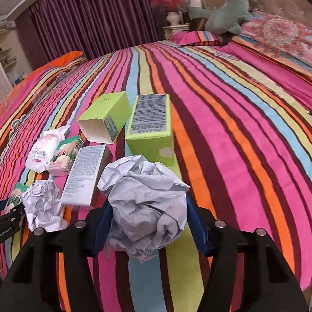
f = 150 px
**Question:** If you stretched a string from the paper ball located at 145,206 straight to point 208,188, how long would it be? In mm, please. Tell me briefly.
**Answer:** ~93 mm

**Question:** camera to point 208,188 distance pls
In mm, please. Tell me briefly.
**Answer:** Approximately 152 mm.

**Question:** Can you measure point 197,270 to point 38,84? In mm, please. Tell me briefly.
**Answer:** Straight line: 1005 mm.

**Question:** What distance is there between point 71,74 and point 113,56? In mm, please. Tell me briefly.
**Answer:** Best guess: 346 mm.

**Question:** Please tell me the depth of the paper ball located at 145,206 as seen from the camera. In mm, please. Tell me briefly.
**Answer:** 85 mm from the camera.

